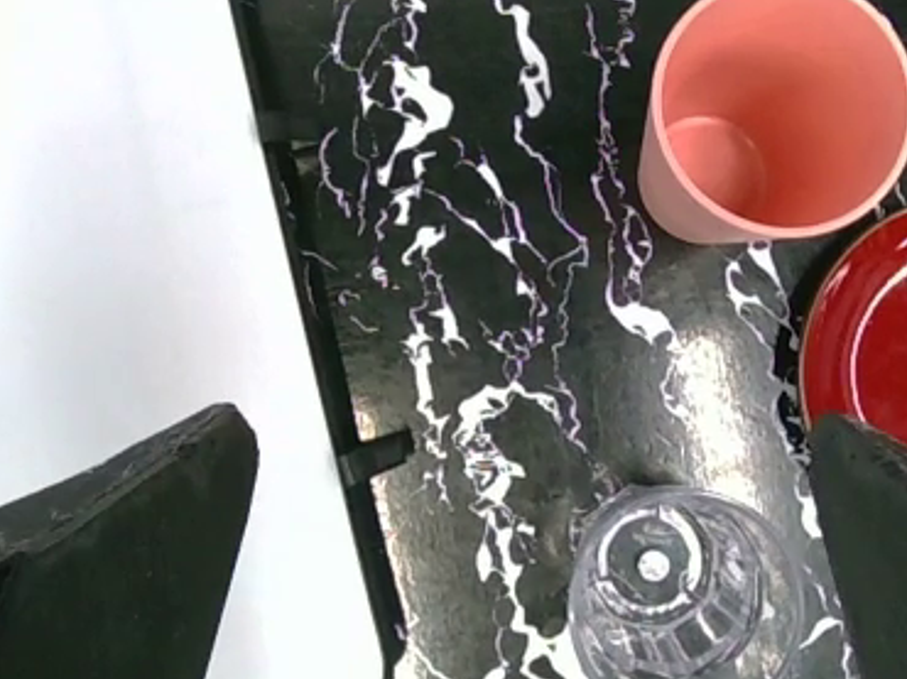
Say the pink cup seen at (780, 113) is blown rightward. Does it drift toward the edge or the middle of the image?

The edge.

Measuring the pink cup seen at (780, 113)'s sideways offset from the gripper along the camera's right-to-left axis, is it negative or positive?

Negative.

